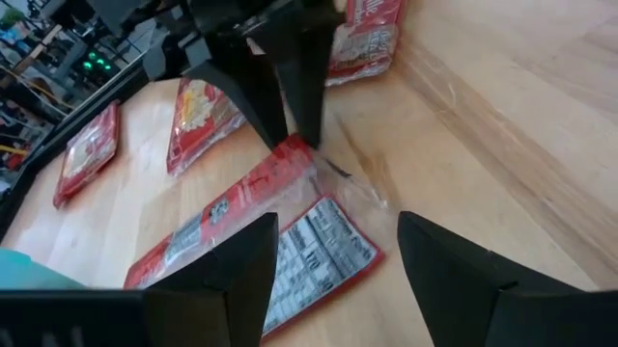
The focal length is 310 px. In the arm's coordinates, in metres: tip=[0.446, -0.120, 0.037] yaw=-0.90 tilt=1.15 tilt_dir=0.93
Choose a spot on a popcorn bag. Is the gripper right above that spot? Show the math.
Popcorn bag: at (338, 223)
Going straight down, the gripper lands at: (382, 275)
Offset right in the picture ≈ -0.018 m
Offset up in the picture ≈ 0.032 m
Picture right, in the arm's axes = (cos(yaw), sin(yaw)) = (cos(-0.90), sin(-0.90)) = (0.622, -0.783)
Picture up, in the arm's axes = (-sin(yaw), cos(yaw)) = (0.783, 0.622)
Move = offset right * picture right + offset up * picture up = -0.018 * (0.622, -0.783) + 0.032 * (0.783, 0.622) = (0.014, 0.034) m
Target = tip + move = (0.446, -0.120) + (0.014, 0.034) = (0.460, -0.086) m
Distance to move = sqrt(0.014^2 + 0.034^2) = 0.037 m
Lined up (within 0.02 m)? 0.037 >= 0.02, so no
